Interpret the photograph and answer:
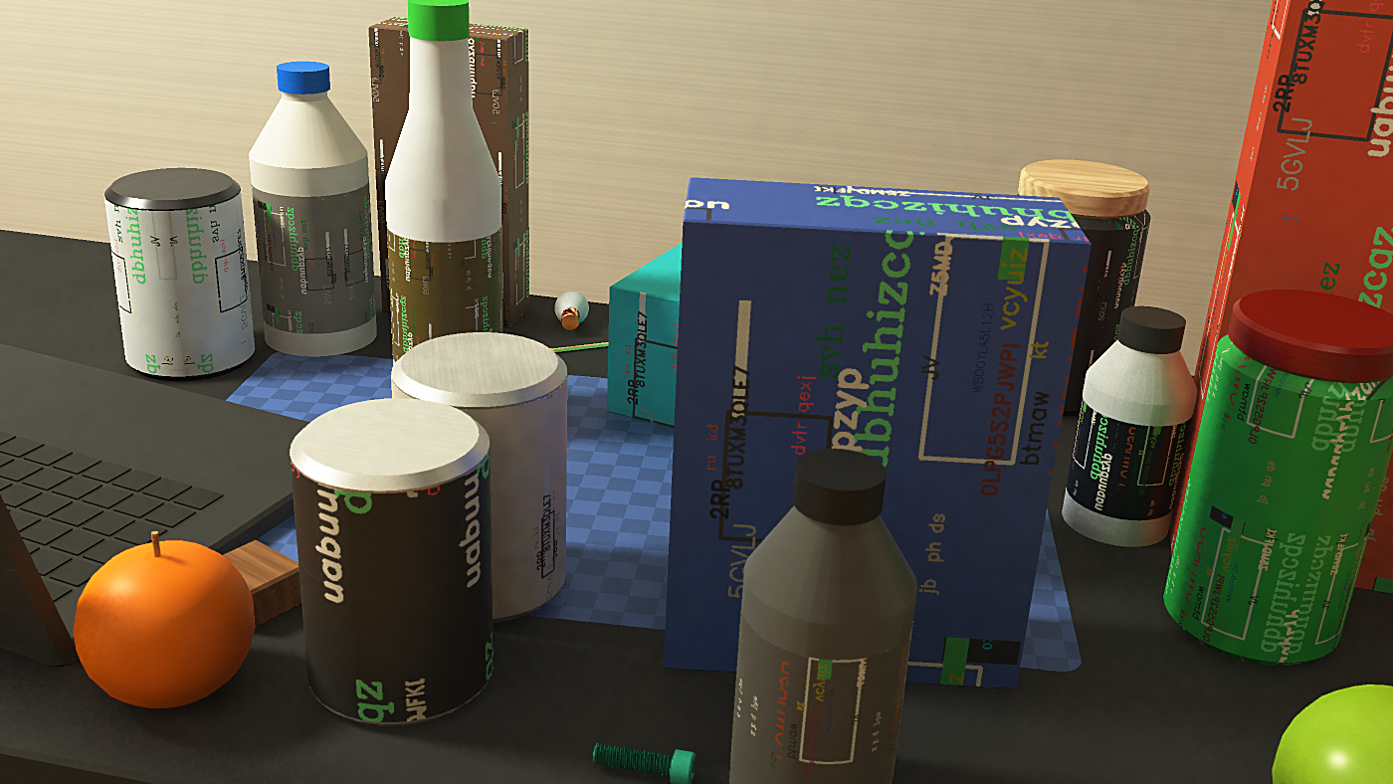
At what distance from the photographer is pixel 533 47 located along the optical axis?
1130 mm

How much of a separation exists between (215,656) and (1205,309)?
2.699ft

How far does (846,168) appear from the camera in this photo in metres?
1.115

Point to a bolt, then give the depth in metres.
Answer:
(649, 762), 0.525 metres

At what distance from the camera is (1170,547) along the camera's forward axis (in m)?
0.705

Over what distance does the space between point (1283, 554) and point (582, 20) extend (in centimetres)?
71.9

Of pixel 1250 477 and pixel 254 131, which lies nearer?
pixel 1250 477

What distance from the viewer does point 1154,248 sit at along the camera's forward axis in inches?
42.83

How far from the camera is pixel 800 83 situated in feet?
3.596

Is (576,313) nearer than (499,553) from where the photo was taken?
No

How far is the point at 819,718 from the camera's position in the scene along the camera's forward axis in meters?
0.474

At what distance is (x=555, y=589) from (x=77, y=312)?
46.6 centimetres

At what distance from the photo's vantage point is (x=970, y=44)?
3.469 ft

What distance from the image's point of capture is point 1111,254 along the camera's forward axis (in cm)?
79.6

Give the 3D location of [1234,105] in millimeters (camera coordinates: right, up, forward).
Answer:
(393, 209, 1035)

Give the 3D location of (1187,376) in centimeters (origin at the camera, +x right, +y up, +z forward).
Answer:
(23.7, 0.7, 68.2)

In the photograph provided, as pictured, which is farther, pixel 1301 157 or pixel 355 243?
pixel 355 243

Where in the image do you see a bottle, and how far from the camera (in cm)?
(824,634), 46.0 cm

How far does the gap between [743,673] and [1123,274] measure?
42.2 centimetres
